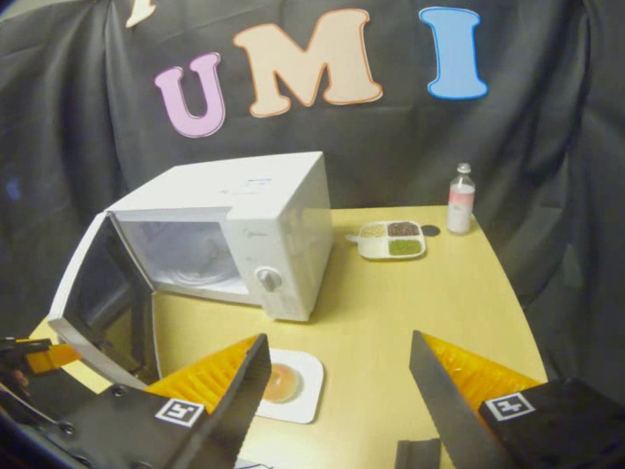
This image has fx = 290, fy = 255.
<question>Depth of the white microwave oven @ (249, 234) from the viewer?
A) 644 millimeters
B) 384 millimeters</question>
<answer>B</answer>
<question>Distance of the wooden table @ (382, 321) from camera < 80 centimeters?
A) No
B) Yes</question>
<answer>B</answer>
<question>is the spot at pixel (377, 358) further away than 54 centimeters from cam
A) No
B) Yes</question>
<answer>A</answer>
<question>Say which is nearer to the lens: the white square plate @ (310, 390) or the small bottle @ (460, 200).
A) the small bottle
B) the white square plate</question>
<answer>B</answer>
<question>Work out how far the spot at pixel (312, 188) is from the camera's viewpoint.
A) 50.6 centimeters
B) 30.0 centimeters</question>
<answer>A</answer>
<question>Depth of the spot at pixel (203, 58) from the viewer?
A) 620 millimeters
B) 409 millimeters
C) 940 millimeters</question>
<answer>A</answer>
